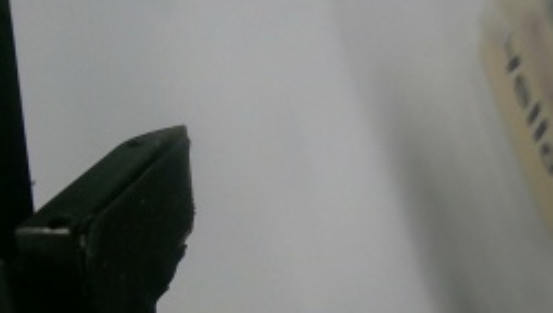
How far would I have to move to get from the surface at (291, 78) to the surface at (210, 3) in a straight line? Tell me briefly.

Around 2.9 in, point to point.

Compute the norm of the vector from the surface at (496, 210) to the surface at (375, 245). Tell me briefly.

I get 2.6 in.

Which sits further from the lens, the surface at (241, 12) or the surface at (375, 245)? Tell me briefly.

The surface at (241, 12) sits farther back.

